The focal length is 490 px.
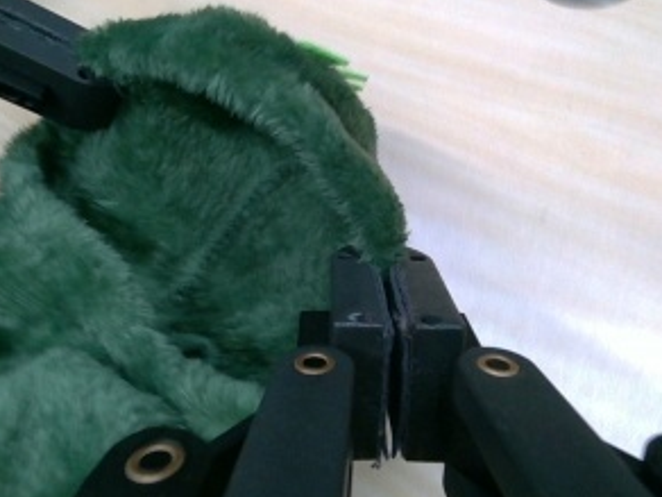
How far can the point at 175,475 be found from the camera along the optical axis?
0.173 ft

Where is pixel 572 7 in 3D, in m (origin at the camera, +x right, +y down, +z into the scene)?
(0.105, -0.105, 0.213)

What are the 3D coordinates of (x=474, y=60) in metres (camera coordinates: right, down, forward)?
(0.061, -0.080, 0.209)

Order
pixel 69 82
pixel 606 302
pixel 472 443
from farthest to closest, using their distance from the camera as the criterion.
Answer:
pixel 606 302, pixel 69 82, pixel 472 443

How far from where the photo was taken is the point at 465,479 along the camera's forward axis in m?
0.068

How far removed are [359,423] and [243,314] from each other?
0.240 ft

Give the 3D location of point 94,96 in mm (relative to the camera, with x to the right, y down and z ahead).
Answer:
(-62, -40, 129)

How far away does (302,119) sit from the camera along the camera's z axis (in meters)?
0.091

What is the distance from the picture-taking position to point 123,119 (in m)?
0.141

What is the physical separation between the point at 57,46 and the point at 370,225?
10.5cm

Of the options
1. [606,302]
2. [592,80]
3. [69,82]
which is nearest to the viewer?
[69,82]

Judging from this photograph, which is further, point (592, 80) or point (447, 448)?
point (592, 80)

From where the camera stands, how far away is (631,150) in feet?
0.575

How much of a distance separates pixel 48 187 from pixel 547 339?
168 mm

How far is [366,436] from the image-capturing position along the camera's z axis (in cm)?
7.5

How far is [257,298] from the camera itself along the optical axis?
138mm

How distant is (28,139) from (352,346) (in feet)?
0.488

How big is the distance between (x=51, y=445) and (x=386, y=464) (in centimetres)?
9.2

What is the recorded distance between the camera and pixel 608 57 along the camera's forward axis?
0.197 meters

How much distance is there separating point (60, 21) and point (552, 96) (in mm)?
172

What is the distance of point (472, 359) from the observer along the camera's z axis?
71 millimetres

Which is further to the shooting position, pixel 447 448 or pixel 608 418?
pixel 608 418

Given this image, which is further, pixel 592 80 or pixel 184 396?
pixel 592 80
